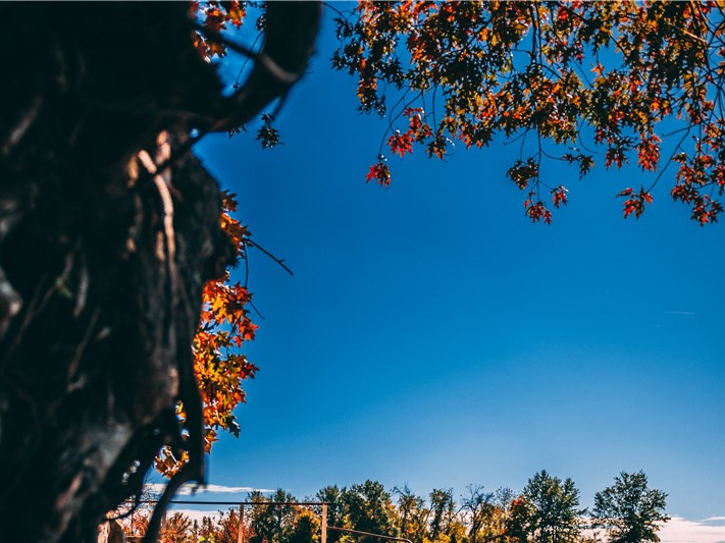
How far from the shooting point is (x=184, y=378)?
8.27ft

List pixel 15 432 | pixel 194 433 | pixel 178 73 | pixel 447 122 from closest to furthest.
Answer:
pixel 15 432, pixel 178 73, pixel 194 433, pixel 447 122

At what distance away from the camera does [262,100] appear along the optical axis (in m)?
2.22

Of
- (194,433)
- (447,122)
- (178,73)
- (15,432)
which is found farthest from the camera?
(447,122)

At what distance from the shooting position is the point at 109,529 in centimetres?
462

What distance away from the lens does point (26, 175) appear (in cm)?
184

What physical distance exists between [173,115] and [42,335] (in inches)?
41.3

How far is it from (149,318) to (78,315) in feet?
0.91

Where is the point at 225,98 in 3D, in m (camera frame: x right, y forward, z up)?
(-0.64, 2.30, 0.81)

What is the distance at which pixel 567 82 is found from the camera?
6121 millimetres

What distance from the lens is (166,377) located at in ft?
7.38

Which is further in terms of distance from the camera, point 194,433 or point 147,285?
point 194,433

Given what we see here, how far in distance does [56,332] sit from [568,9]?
631 cm

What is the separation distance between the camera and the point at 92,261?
208cm

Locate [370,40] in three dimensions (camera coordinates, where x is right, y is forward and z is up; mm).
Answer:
(93, 5804, 2698)

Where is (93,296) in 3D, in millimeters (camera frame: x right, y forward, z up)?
(-1133, 2072, -107)

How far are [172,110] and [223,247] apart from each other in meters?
0.96

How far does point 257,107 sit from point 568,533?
7349 centimetres

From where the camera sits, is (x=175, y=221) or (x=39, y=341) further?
(x=175, y=221)

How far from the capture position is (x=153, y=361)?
86.0 inches

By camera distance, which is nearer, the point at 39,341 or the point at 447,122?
the point at 39,341

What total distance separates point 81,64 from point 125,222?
0.65 meters

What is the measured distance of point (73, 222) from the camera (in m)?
2.01
